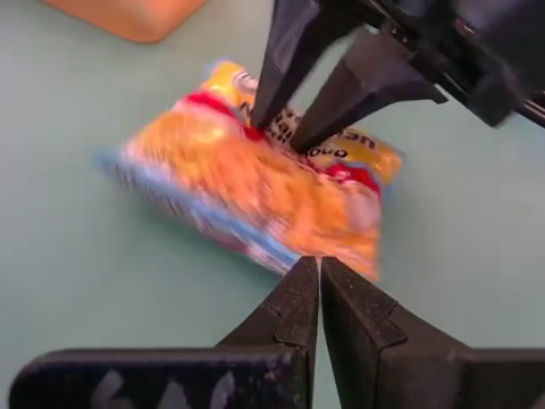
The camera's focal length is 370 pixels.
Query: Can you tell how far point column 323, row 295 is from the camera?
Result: Maybe 90 mm.
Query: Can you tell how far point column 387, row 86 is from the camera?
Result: Maybe 169 mm.
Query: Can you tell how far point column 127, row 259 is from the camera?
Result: Maybe 170 mm.
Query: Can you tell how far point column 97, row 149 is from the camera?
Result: Maybe 200 mm.
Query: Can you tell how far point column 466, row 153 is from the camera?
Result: Maybe 304 mm.
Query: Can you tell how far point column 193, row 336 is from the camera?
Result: Maybe 158 mm.
